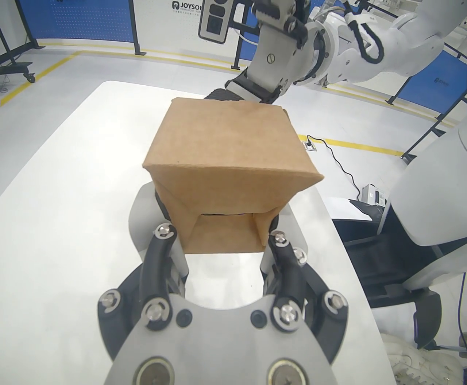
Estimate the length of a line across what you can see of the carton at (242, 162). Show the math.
Physical span ≈ 8.1 cm
Edges: (162, 201), (298, 136)
Span in the image = sqrt((298 - 162)^2 + (201 - 136)^2) = 151 px
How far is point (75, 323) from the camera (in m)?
0.180
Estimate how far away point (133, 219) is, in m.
0.096
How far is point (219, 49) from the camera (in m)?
2.411
